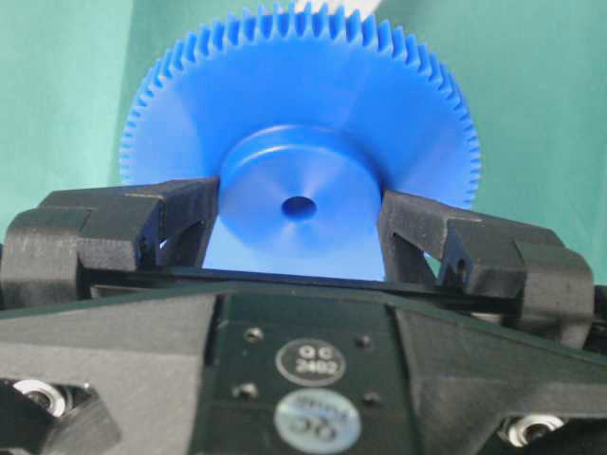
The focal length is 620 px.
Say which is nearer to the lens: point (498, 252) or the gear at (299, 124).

point (498, 252)

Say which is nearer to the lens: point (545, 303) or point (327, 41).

point (545, 303)

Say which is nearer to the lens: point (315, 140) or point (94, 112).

point (315, 140)

